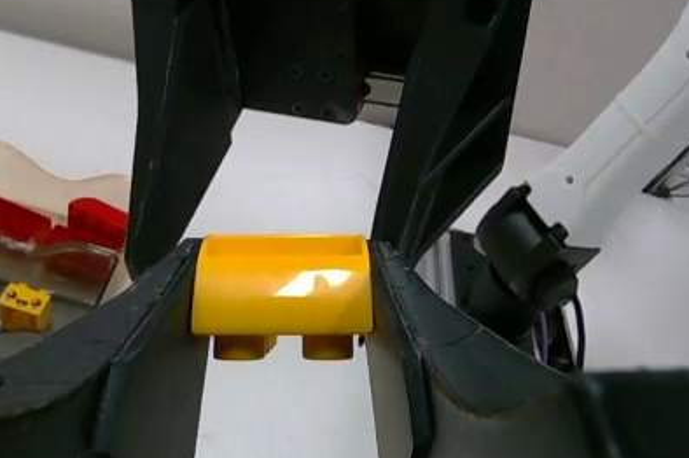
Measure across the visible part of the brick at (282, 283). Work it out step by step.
Real size ≈ 1.8 cm
Edges: (282, 235), (282, 334)
Size in pixels = 334 - 235 = 99 px
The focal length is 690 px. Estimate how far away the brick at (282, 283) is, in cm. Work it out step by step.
Depth = focal length · real size / size in pixels = 690 · 1.8 / 99 = 12.5 cm
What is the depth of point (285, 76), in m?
0.22
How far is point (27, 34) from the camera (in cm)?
83.2
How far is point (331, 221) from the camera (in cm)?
68.7
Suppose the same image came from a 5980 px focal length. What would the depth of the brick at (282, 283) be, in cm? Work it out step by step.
Depth = focal length · real size / size in pixels = 5980 · 1.8 / 99 = 108.7 cm
